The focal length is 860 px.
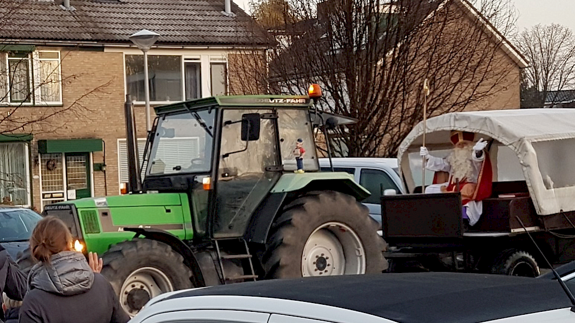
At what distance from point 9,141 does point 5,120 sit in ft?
31.2

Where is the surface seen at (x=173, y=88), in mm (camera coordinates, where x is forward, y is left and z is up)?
(27844, 3722, 2364)

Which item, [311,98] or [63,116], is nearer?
[311,98]

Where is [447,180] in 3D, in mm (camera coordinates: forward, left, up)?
(10992, -2051, -246)

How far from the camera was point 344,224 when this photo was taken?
9766mm

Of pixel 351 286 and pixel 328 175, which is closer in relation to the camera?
pixel 351 286

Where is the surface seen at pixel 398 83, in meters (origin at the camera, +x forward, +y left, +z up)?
(18.86, -2.46, 1.73)

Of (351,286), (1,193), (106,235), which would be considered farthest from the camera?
(1,193)

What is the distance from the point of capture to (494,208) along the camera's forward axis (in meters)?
9.77

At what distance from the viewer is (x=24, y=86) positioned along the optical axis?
24.0 meters

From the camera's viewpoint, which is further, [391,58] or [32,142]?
[32,142]

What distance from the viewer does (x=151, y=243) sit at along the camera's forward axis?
27.6 feet

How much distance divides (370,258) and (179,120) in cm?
272

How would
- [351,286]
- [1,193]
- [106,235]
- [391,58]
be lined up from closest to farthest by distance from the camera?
[351,286]
[106,235]
[391,58]
[1,193]

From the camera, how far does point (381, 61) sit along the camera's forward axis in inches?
737

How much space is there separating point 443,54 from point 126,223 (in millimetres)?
11768

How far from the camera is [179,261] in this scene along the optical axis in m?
8.55

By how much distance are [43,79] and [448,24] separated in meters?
12.7

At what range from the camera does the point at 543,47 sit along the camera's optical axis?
59.2 m

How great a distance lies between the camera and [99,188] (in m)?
26.5

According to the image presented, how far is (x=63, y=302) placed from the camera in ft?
15.6

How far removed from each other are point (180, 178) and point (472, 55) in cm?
1151

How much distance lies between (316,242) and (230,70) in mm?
13909
